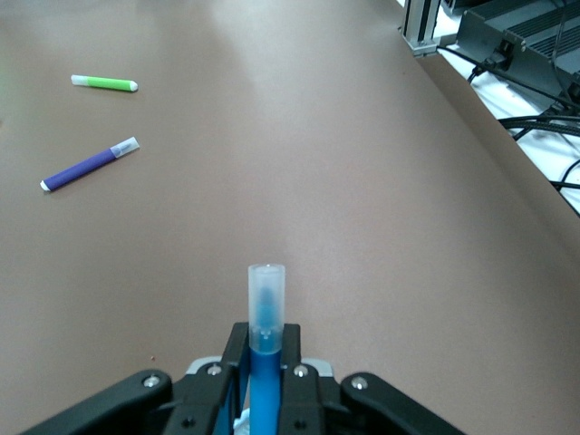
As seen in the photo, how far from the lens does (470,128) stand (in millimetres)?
444

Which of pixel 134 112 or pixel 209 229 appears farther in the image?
pixel 134 112

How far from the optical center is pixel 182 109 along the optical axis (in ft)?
1.75

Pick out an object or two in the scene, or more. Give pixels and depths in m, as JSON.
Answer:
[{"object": "blue marker", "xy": [266, 312], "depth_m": 0.143}]

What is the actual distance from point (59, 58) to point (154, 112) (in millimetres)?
319

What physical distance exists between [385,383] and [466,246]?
0.28m

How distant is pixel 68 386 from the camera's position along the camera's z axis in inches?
12.03

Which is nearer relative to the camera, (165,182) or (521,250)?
(521,250)

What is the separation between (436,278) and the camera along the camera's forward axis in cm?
32.9

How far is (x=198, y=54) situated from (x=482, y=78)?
18.51 inches

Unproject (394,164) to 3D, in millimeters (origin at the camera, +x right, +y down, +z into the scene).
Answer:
(123, -65, 420)

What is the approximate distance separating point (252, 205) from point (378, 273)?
160 mm

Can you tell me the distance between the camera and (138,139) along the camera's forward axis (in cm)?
50.1

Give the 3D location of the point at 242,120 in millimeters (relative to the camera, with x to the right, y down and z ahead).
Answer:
(-71, -142, 502)

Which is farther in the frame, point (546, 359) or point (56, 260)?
point (56, 260)

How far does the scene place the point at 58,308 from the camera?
35.2 cm

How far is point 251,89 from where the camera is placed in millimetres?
544

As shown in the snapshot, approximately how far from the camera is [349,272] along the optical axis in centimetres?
34.2
